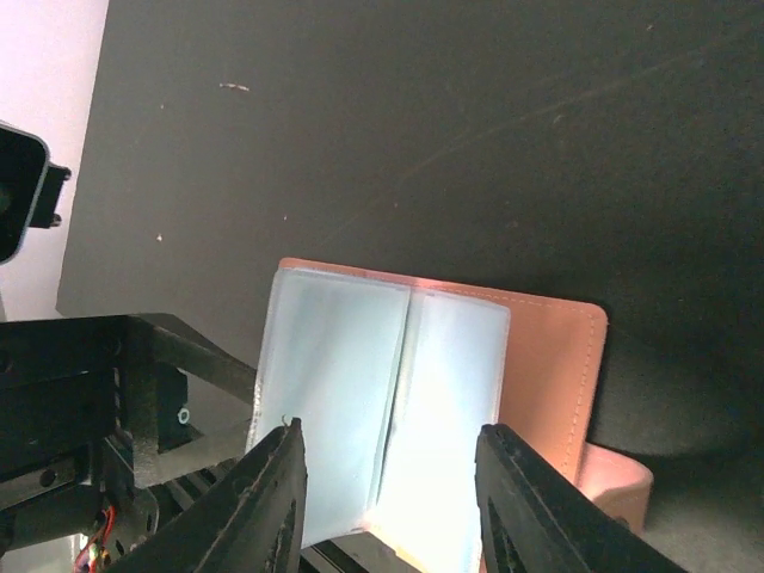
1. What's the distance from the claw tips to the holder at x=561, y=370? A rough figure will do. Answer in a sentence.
From the end effector fingertips to the holder at x=561, y=370 it is 0.07 meters.
